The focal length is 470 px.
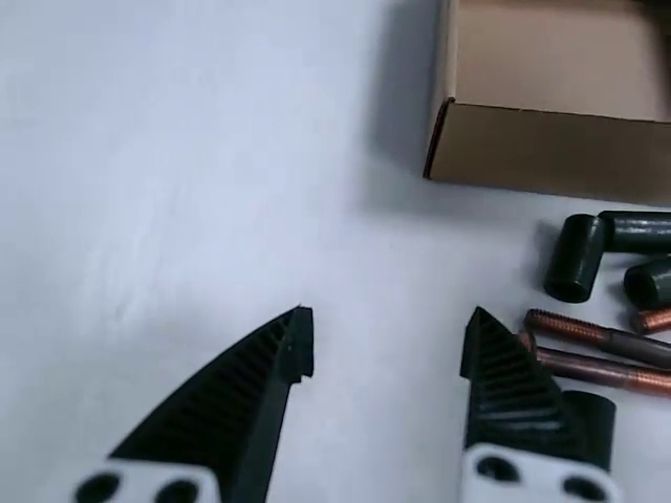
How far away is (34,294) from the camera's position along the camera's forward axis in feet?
0.664

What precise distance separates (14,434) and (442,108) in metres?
0.204

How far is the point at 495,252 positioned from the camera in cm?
20.9

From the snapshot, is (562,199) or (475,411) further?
(562,199)

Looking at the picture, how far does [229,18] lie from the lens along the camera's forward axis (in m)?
0.289

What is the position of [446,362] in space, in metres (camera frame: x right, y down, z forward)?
(0.043, 0.043, 0.186)

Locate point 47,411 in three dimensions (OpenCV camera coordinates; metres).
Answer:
(-0.109, 0.060, 0.179)

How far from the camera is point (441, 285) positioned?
0.662 feet

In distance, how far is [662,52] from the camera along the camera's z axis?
26.4cm

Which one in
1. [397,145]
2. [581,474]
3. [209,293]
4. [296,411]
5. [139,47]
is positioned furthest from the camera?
[139,47]

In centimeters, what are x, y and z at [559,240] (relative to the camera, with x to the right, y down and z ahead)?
(9.4, -0.5, 20.1)

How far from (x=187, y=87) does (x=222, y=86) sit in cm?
2.0

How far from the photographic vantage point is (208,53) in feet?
0.898

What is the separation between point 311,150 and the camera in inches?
9.39

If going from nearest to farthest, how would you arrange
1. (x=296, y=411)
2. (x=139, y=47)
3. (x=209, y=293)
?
(x=296, y=411) < (x=209, y=293) < (x=139, y=47)

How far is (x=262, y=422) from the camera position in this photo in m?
0.095

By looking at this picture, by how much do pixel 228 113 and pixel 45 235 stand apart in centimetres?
10.6

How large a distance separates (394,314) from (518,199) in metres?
0.083

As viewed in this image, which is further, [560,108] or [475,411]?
[560,108]

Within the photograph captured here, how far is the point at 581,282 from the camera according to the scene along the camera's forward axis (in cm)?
18.4

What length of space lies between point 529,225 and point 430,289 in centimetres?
5.7

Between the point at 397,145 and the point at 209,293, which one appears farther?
the point at 397,145

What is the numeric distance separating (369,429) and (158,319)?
9.6 centimetres
